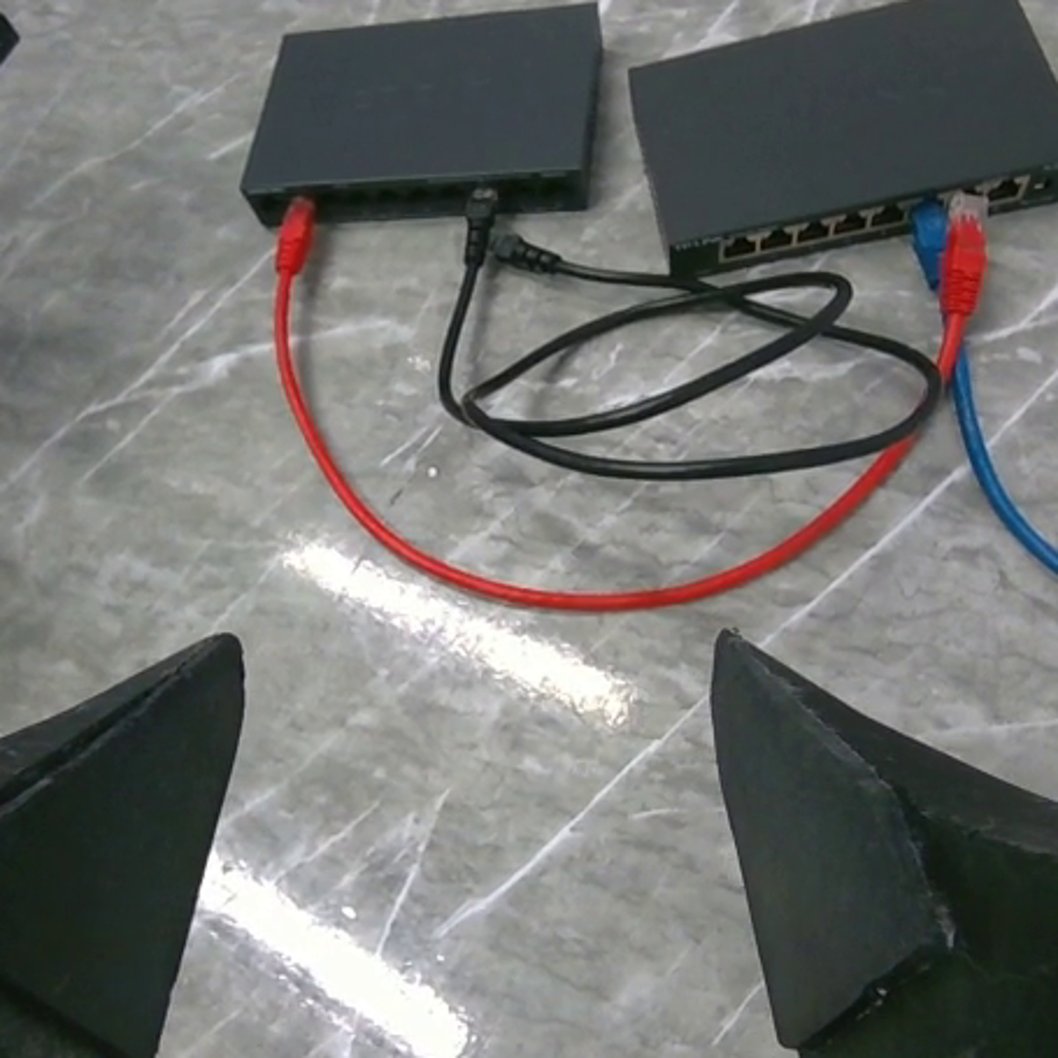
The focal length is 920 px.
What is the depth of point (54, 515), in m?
0.404
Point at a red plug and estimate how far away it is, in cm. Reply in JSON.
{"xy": [963, 266], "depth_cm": 32.9}
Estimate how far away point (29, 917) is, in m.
0.084
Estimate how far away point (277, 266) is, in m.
0.407
